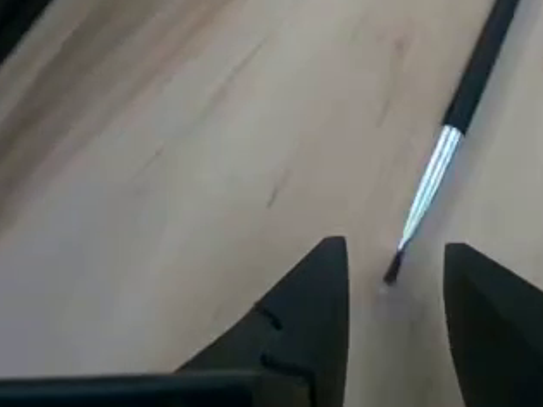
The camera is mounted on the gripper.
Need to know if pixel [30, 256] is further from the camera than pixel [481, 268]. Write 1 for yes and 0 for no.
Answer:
1
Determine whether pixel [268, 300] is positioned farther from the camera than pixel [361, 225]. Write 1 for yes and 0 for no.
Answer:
0
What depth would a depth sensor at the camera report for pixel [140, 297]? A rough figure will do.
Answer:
0.12 m
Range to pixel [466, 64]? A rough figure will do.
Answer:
0.13 m
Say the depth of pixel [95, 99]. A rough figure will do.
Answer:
0.13 m
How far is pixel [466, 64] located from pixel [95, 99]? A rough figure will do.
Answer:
0.09 m
